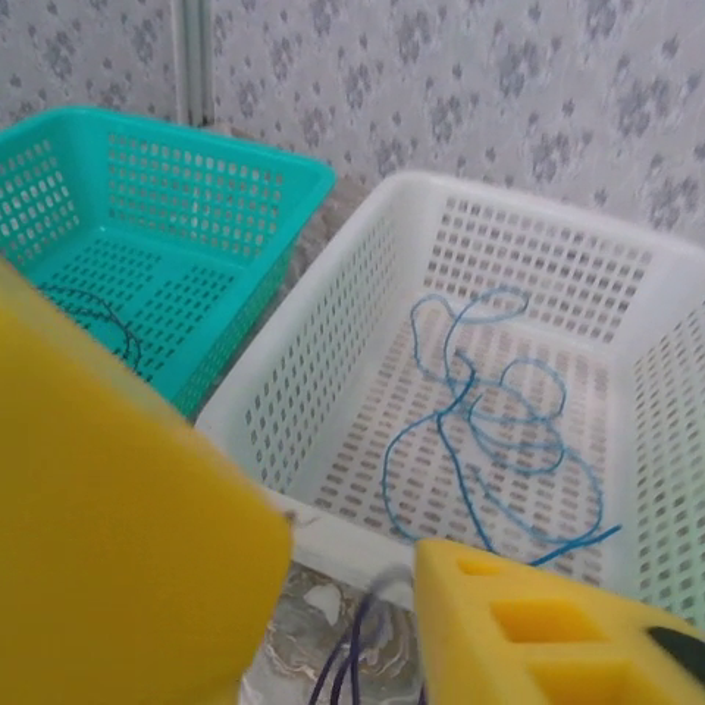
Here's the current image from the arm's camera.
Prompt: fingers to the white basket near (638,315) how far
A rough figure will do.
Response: 44 cm

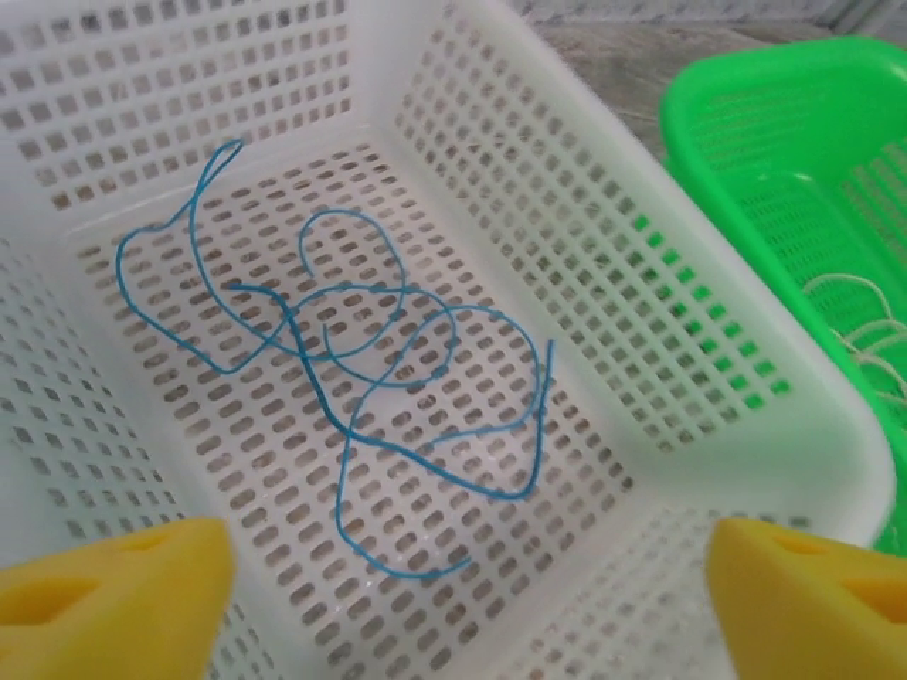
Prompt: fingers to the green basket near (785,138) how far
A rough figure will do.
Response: 43 cm

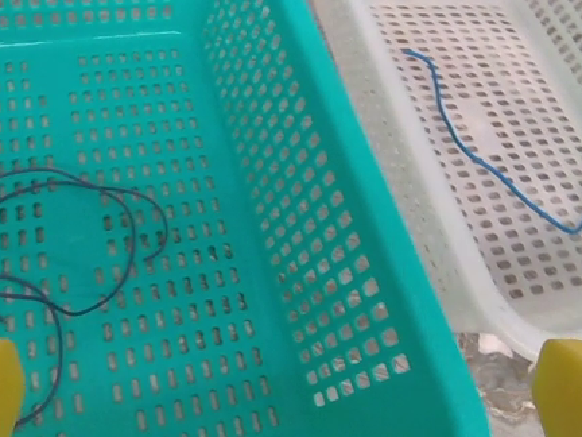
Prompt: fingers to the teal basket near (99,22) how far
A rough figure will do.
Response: 32 cm

